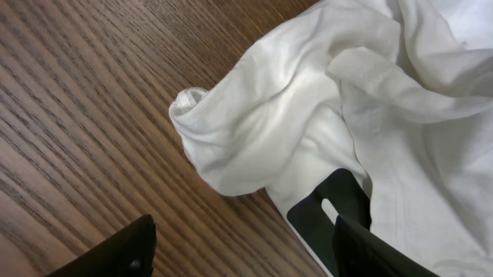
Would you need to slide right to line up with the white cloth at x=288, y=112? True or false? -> True.
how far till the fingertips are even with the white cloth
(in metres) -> About 0.056 m.
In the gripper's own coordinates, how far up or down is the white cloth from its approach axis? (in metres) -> Up: 0.026 m.
